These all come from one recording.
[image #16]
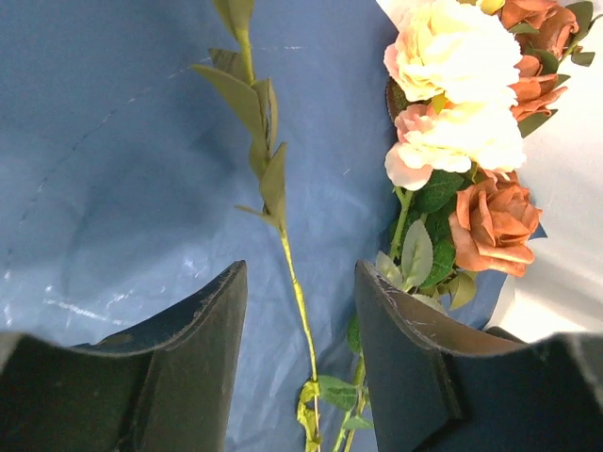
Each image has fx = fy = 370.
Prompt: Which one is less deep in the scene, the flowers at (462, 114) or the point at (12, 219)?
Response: the point at (12, 219)

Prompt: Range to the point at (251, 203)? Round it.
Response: 17 cm

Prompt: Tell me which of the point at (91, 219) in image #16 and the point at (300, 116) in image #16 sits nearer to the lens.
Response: the point at (91, 219) in image #16

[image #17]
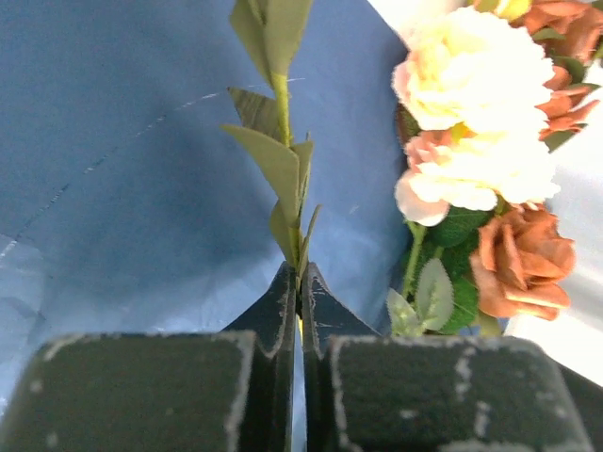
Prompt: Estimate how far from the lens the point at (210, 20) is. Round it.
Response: 11 cm

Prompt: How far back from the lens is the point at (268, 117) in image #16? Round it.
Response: 13 cm

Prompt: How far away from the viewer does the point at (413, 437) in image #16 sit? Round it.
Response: 8 cm

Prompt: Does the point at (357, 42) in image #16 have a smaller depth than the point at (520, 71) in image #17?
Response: nope

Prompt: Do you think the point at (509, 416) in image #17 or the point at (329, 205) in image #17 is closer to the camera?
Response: the point at (509, 416) in image #17

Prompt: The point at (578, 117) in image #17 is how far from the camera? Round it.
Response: 19 cm

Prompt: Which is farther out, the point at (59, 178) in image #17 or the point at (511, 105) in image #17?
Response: the point at (511, 105) in image #17

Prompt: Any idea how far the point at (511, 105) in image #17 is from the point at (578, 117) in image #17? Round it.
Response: 7 cm

